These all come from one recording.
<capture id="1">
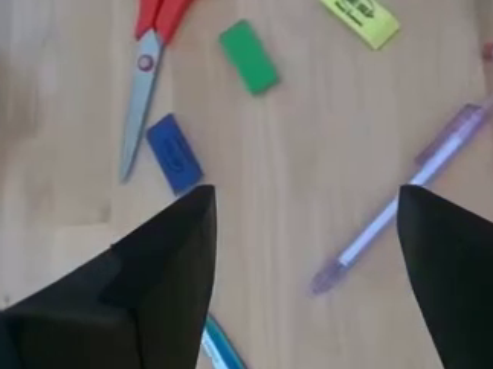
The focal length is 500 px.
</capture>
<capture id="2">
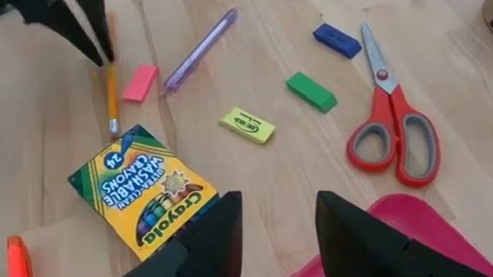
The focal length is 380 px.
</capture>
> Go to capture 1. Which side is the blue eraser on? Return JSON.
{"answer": "left"}
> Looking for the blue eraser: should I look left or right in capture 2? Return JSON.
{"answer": "right"}
